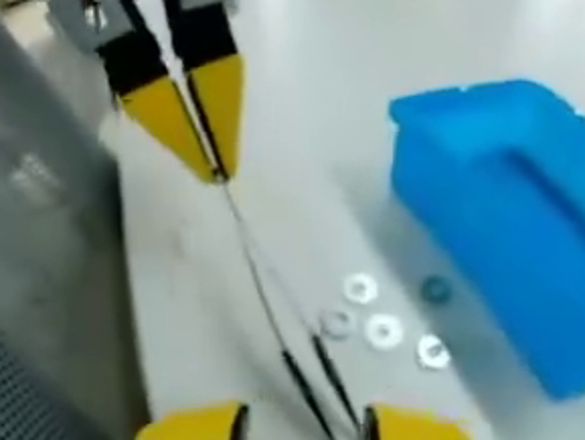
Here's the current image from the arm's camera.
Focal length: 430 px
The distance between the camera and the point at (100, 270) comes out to 21.8 cm.
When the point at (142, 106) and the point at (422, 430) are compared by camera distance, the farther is the point at (142, 106).
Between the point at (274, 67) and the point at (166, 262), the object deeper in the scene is the point at (274, 67).
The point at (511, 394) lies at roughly 15.5 cm from the camera.
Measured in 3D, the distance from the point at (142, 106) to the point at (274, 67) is 22.7 cm.
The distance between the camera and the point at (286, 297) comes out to 19.3 cm.
